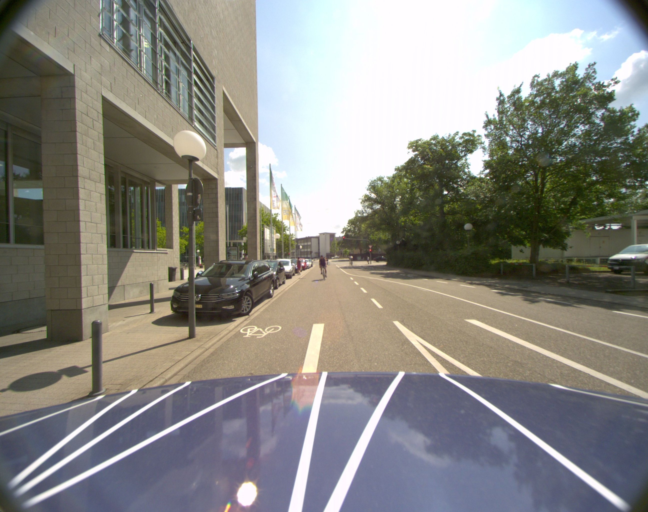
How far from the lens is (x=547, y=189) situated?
1735 centimetres

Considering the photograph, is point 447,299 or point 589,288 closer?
point 447,299

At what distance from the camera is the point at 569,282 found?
37.0ft

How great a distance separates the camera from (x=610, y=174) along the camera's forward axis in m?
12.5

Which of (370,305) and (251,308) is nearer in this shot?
(251,308)

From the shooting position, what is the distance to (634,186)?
13.8m

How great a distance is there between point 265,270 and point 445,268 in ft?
55.2

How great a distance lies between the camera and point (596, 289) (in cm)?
1011

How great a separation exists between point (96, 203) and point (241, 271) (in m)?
4.69

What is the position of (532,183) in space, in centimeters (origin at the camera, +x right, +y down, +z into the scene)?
(1429, -513, 1568)

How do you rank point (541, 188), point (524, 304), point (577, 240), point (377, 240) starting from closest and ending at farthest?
1. point (524, 304)
2. point (541, 188)
3. point (577, 240)
4. point (377, 240)

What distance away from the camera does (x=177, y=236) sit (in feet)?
50.4

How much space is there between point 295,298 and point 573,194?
1781cm

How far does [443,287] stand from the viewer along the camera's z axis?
12.0m

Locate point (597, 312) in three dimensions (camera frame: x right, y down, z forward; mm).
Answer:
(7907, 1555, 6599)

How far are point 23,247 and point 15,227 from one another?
0.81m

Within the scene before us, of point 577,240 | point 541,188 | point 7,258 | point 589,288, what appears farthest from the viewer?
point 577,240

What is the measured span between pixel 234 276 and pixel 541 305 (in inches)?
424

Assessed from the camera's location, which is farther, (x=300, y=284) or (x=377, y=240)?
(x=377, y=240)

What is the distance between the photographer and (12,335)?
16.1 ft

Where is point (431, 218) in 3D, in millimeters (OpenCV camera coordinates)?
(11937, -4529, 25603)

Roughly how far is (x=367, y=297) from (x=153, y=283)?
28.8 ft

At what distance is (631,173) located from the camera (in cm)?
1141
